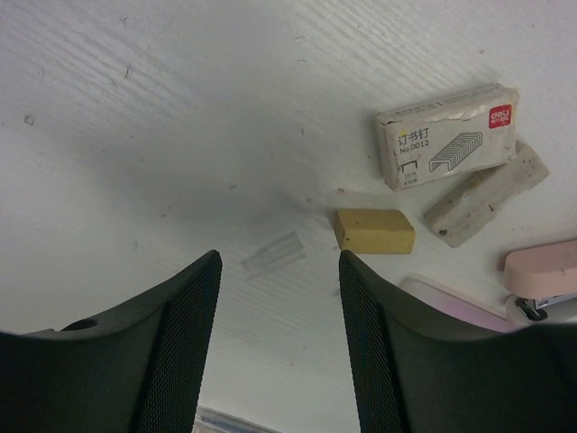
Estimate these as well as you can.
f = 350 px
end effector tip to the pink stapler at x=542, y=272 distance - 13 cm
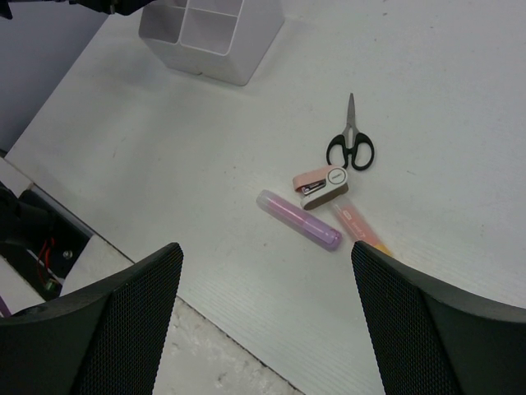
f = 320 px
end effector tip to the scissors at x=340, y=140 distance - 30 cm
